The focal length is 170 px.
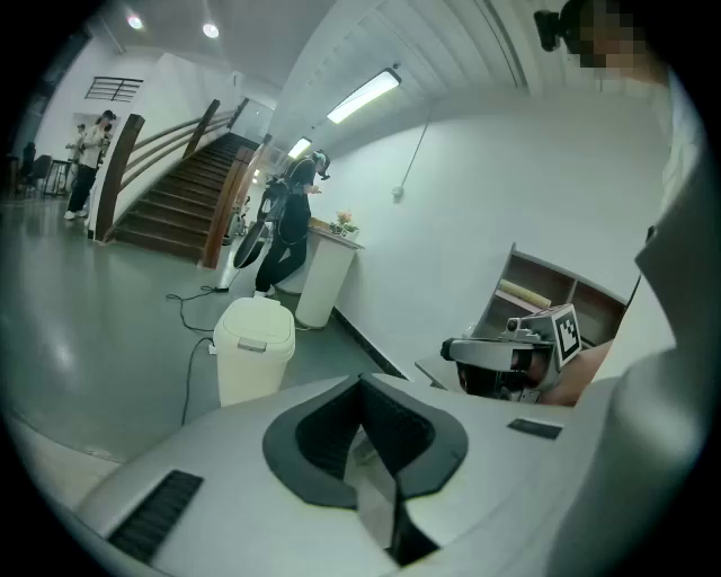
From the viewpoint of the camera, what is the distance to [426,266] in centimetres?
112.5

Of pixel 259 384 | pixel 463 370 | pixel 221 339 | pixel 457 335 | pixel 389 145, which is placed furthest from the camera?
pixel 389 145

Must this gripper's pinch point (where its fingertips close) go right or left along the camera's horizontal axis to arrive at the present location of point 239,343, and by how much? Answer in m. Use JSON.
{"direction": "left", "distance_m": 0.297}

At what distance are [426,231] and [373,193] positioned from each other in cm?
90.2

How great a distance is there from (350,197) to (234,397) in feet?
7.357

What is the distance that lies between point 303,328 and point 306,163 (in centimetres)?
136.9

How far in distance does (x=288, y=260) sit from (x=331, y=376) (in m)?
1.119

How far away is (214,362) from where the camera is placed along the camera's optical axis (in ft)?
2.108

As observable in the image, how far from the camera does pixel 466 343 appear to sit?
173 millimetres

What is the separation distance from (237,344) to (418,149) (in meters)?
1.976

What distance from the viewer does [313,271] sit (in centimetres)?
133.3

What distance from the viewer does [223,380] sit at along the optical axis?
1.227 ft

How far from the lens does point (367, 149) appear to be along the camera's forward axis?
2018mm

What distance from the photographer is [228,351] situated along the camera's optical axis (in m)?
0.339

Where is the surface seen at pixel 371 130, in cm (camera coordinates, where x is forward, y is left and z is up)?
(208.1, -16.0, 244.8)

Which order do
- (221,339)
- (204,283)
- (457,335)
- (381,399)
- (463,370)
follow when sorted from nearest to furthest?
(381,399) < (463,370) < (221,339) < (457,335) < (204,283)

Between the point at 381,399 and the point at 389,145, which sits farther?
the point at 389,145

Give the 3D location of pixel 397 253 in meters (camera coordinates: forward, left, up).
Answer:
(1.339, -0.292, 0.279)

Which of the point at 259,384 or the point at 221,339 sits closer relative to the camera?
the point at 221,339

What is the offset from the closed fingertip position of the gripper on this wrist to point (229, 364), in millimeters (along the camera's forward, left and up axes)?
(244, 349, -146)

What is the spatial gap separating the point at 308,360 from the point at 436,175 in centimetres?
167.6

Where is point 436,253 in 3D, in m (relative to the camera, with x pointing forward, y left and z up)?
(1.085, -0.512, 0.235)

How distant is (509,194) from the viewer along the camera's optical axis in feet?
2.471

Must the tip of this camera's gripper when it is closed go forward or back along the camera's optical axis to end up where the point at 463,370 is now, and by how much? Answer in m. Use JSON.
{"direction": "forward", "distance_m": 0.096}

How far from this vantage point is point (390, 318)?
1.272 m

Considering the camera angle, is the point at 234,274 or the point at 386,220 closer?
the point at 386,220

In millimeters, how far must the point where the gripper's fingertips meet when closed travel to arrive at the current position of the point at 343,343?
1339
